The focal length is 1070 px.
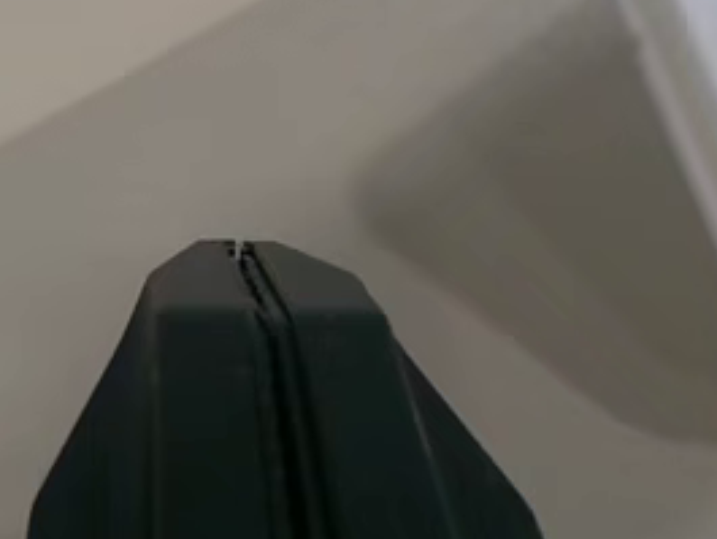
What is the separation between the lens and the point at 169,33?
27.5 cm

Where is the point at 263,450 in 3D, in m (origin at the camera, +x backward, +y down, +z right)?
(-0.065, 0.011, -0.006)

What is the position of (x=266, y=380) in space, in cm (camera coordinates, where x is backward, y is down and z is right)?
(-7.0, 0.7, -0.6)

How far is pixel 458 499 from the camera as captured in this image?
0.224 feet

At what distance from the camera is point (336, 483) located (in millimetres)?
64

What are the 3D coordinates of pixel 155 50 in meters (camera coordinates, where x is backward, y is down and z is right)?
(-0.268, -0.056, -0.052)

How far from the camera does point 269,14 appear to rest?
0.28 meters

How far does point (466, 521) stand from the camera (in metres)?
0.07

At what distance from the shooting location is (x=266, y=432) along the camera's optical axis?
0.07 m

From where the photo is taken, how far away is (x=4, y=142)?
9.27 inches

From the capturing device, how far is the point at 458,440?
72mm

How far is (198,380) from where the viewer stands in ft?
0.23
